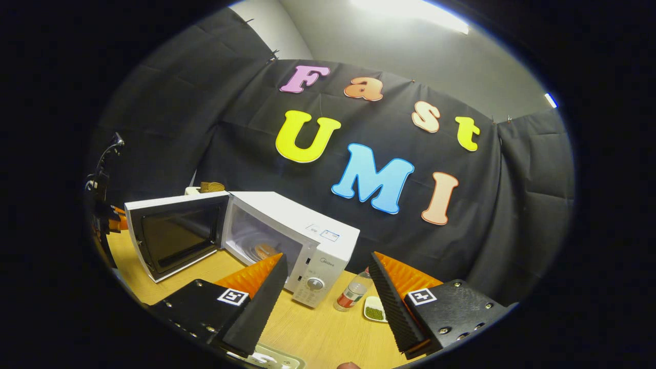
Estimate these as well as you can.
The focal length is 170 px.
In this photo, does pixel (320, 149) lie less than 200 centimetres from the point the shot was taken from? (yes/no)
Yes
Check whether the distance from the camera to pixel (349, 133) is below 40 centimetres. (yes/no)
No
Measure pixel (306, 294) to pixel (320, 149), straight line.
As the crow flies, pixel (306, 294) to pixel (320, 149) is 73.9 centimetres.
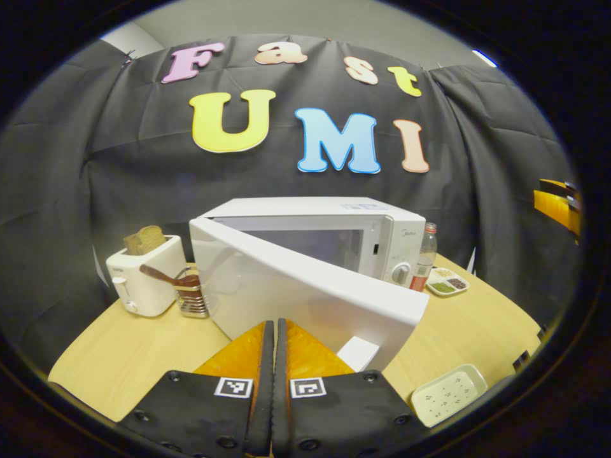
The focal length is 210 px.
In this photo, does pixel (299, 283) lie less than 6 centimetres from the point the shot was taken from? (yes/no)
No
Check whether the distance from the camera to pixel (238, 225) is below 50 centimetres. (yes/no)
Yes
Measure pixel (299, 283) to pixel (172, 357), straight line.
As the crow flies, pixel (299, 283) to pixel (172, 357) is 35.9 centimetres.
